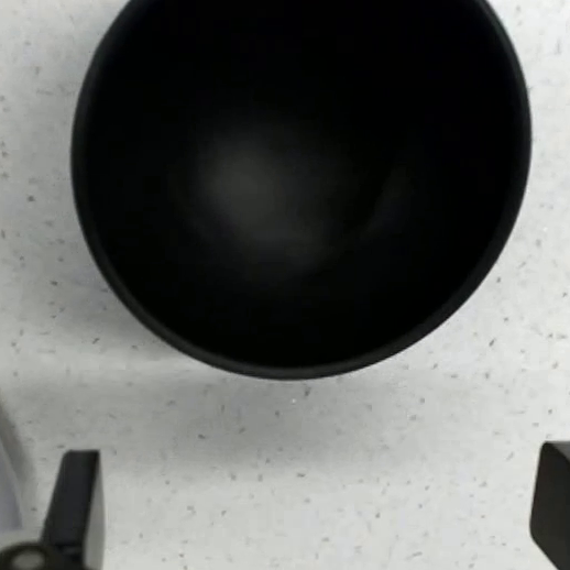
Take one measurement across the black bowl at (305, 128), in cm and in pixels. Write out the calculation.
Physical size: about 11.7 cm
Opposite edges: (74, 189), (523, 189)
Size in pixels = 523 - 74 = 449 px
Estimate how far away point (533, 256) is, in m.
0.284
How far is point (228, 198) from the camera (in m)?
0.274
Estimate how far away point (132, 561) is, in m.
0.354
